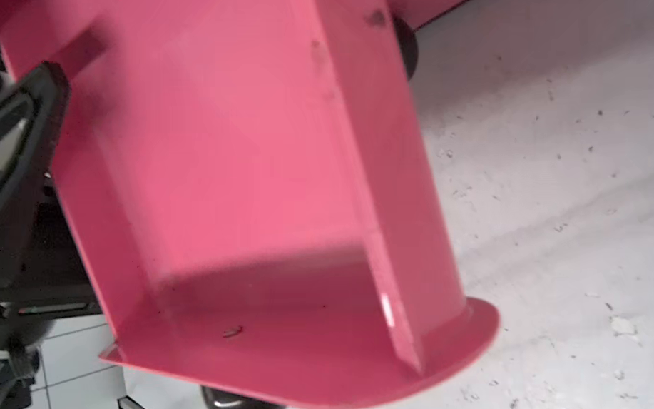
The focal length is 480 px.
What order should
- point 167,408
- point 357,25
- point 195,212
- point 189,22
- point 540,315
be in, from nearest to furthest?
point 357,25, point 189,22, point 195,212, point 540,315, point 167,408

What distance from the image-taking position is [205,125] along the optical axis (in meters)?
0.161

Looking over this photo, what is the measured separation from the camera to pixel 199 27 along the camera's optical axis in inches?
5.93

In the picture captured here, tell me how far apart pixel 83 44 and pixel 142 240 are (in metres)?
0.075

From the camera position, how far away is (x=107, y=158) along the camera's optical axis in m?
0.209

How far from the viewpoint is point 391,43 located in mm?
92

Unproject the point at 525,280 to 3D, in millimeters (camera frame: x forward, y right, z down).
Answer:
(210, 89, 32)

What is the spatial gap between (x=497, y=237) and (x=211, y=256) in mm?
129

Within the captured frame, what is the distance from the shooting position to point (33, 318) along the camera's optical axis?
221mm

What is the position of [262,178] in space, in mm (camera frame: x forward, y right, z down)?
(149, -20, -7)

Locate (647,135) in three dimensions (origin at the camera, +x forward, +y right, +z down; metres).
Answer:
(0.173, 0.115, -0.022)

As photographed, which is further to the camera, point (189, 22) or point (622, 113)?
point (622, 113)

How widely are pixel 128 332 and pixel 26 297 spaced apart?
0.049 m

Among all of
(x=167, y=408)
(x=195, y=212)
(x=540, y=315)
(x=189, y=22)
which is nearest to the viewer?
(x=189, y=22)

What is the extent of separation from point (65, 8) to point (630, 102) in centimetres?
21.6

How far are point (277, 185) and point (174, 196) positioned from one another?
5.8 cm

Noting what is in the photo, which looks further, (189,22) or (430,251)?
(189,22)

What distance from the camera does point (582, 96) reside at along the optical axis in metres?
0.190

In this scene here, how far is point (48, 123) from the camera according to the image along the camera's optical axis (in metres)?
0.179

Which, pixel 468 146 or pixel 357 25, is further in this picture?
pixel 468 146

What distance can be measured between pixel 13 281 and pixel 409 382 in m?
0.192

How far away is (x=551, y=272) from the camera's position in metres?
0.201

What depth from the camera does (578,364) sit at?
19.3 cm
